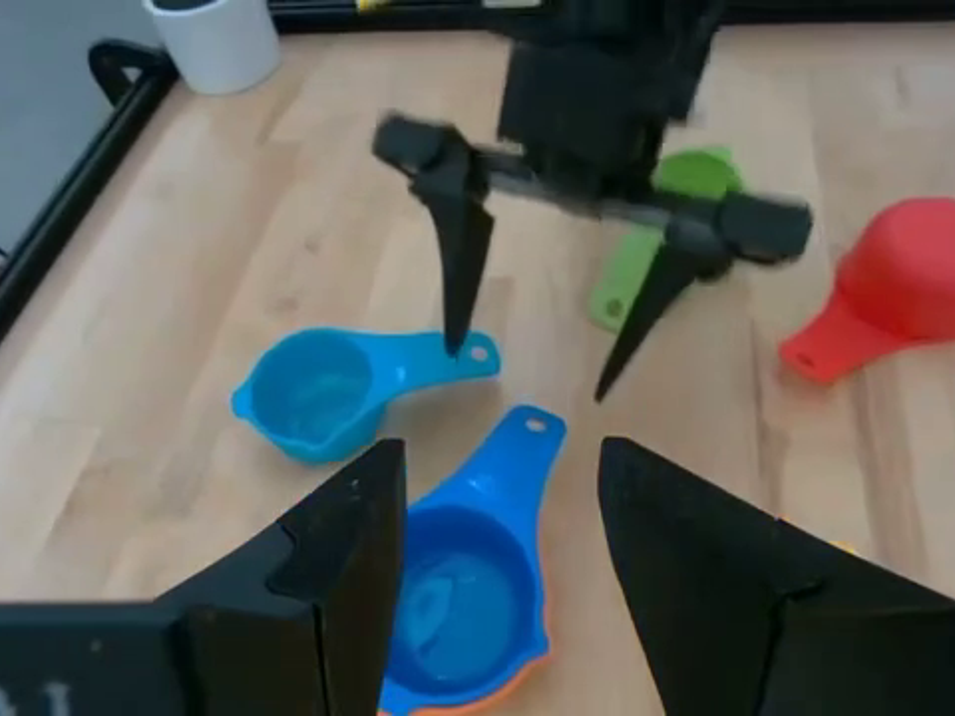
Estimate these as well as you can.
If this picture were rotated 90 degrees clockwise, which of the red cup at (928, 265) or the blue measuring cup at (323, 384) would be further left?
the blue measuring cup

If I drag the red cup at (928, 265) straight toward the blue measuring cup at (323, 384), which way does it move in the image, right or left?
left

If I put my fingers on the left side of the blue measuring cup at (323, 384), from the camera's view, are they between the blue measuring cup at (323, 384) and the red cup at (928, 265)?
no

